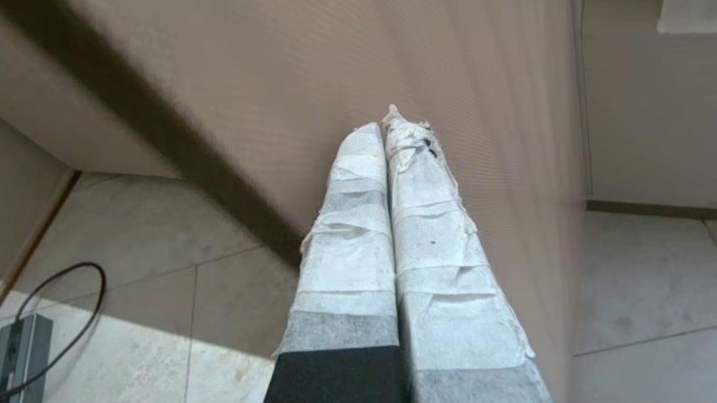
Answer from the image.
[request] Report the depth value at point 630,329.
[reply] ~80.2 cm
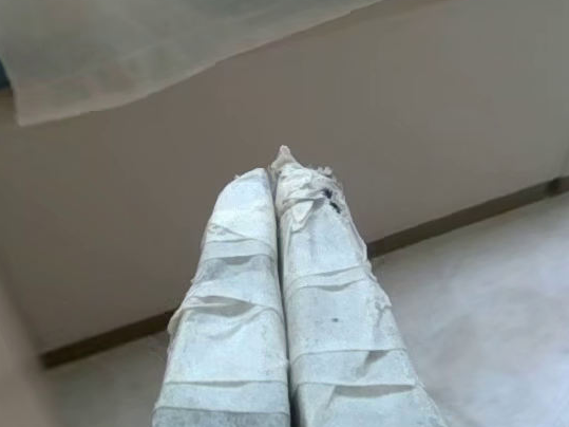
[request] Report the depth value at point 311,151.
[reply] ~86.8 cm
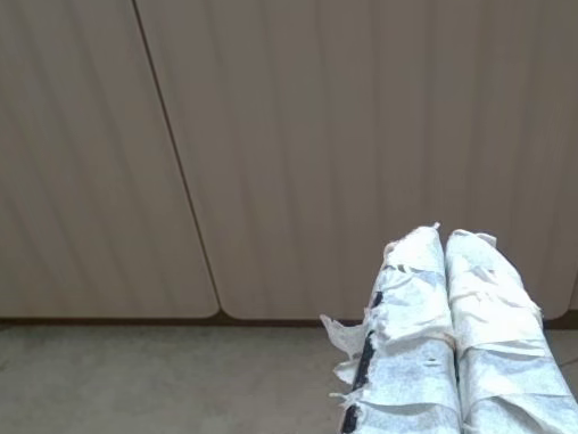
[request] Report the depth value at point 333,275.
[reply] ~87.0 cm
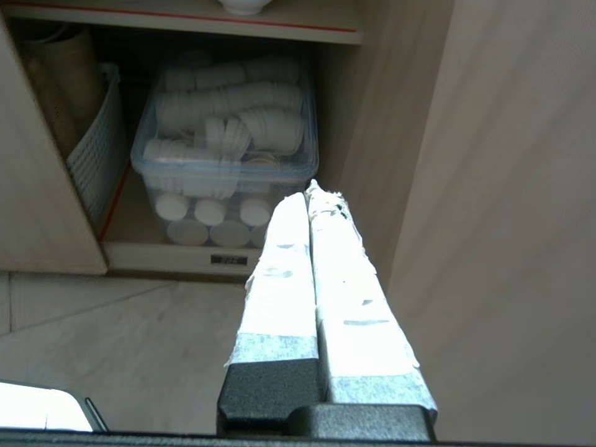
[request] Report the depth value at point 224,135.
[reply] ~70.5 cm
